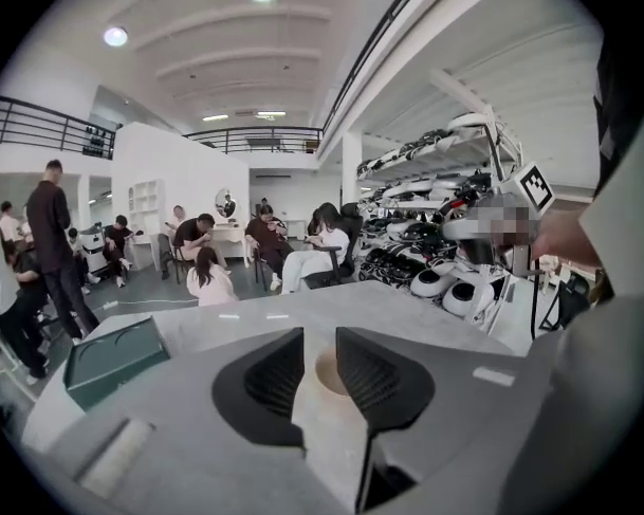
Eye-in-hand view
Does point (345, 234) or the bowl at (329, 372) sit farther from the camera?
point (345, 234)

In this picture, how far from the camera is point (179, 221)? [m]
approximately 2.67 m

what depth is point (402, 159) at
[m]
approximately 1.24 m

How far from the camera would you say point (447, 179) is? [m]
approximately 0.97 m

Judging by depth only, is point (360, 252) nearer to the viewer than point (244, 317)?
no

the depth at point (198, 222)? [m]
approximately 1.98 m

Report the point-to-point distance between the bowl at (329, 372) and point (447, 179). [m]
approximately 1.44 m

